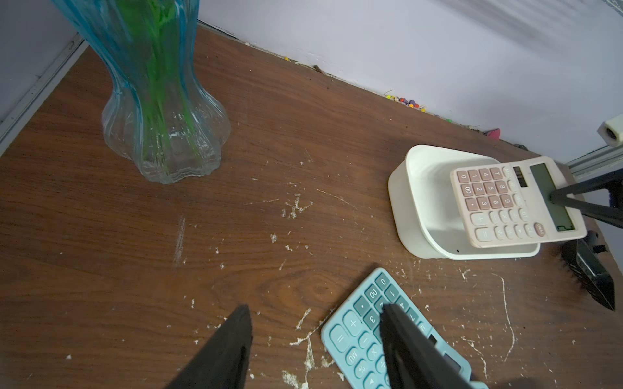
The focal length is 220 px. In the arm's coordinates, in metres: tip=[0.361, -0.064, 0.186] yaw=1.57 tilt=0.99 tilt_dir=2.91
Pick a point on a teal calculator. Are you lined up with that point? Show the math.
Teal calculator: pixel (351, 331)
Where the gripper would land if lowered straight down: (260, 315)
Offset right in the image ≈ 0.099 m
Offset up in the image ≈ -0.016 m
Image right, in the arm's axes = (cos(yaw), sin(yaw)) = (cos(1.57), sin(1.57)) = (0.001, 1.000)
Image up, in the arm's axes = (-sin(yaw), cos(yaw)) = (-1.000, 0.001)
Move = offset right × image right + offset up × image up = 0.099 × (0.001, 1.000) + (-0.016) × (-1.000, 0.001) = (0.016, 0.099) m
Target = tip + move = (0.361, -0.064) + (0.016, 0.099) = (0.377, 0.035) m
Distance to move = √(0.016² + 0.099²) = 0.100 m
Lined up (within 0.02 m)? 0.100 ≥ 0.02, so no
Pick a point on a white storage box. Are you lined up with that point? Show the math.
White storage box: pixel (433, 208)
Where the gripper would land if lowered straight down: (260, 315)
Offset right in the image ≈ 0.277 m
Offset up in the image ≈ 0.152 m
Image right, in the arm's axes = (cos(yaw), sin(yaw)) = (cos(1.57), sin(1.57)) = (0.001, 1.000)
Image up, in the arm's axes = (-sin(yaw), cos(yaw)) = (-1.000, 0.001)
Move = offset right × image right + offset up × image up = 0.277 × (0.001, 1.000) + 0.152 × (-1.000, 0.001) = (-0.152, 0.277) m
Target = tip + move = (0.361, -0.064) + (-0.152, 0.277) = (0.209, 0.213) m
Distance to move = √((-0.152)² + 0.277²) = 0.316 m
Lined up (within 0.02 m)? 0.316 ≥ 0.02, so no
